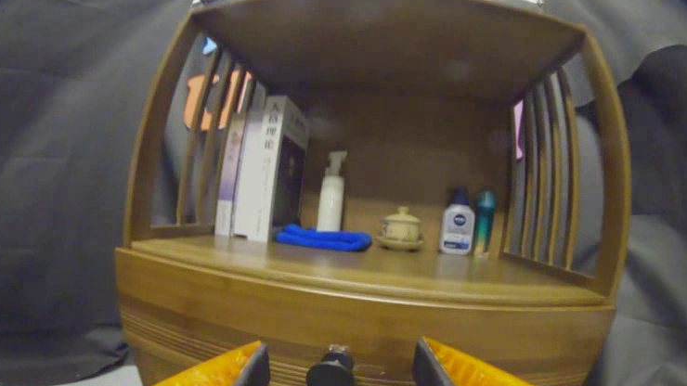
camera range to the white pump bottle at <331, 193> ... 565mm
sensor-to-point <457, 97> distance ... 585mm
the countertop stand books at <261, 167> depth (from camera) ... 473mm
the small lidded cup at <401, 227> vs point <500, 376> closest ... Point <500, 376>
